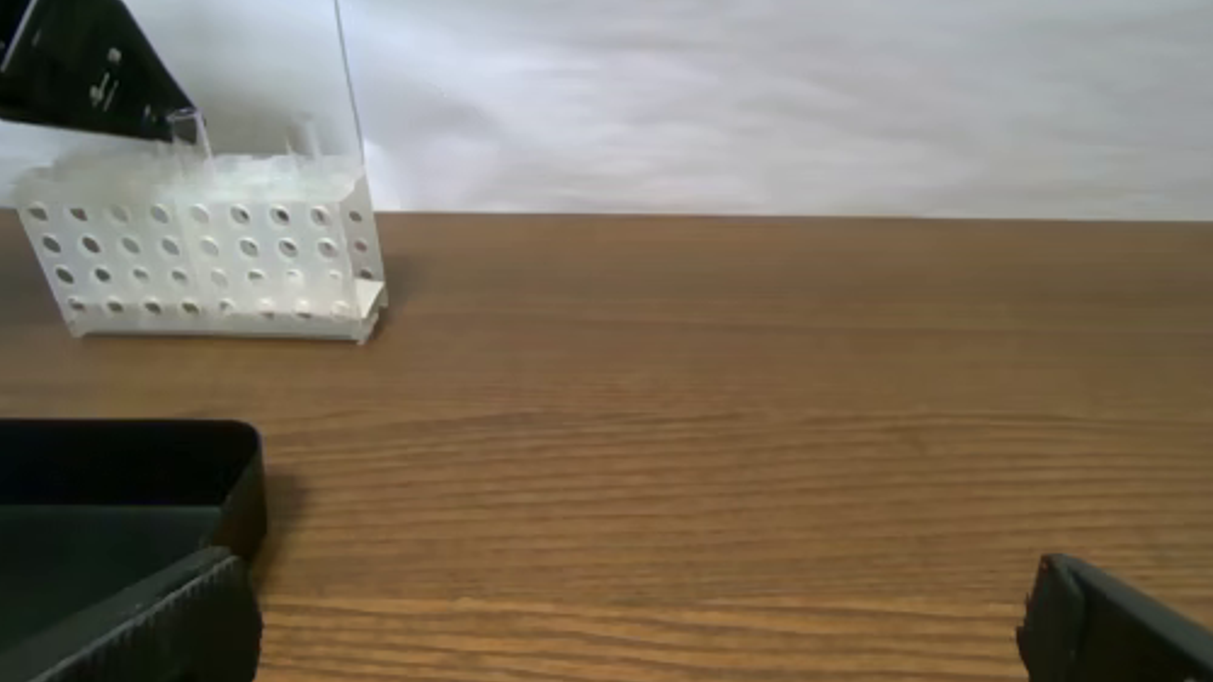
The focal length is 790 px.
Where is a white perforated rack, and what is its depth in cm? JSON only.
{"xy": [217, 243], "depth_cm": 43.7}
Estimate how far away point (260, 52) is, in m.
0.56
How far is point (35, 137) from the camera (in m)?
0.59
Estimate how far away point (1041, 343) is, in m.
0.47
